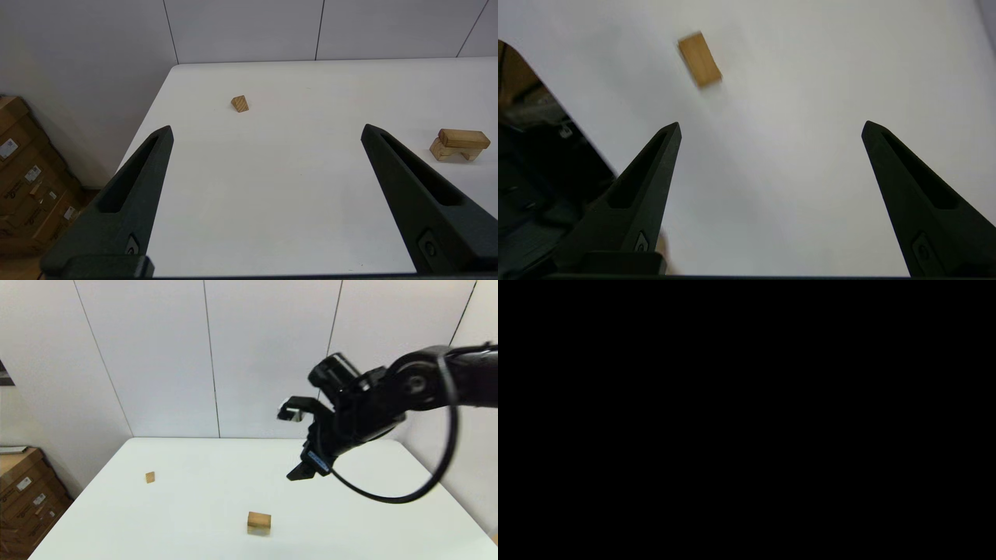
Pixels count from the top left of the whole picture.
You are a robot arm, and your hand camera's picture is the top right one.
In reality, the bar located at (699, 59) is 3.6 centimeters wide.
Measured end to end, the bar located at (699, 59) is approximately 6.6 centimeters.
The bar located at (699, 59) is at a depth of 32.2 centimeters.
